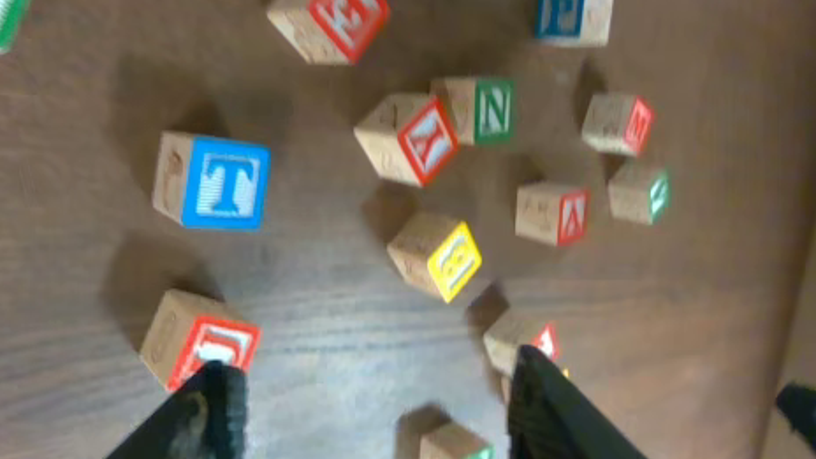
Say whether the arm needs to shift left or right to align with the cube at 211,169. The cube at 211,169? left.
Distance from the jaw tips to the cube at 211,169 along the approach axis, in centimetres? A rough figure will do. Approx. 11 centimetres.
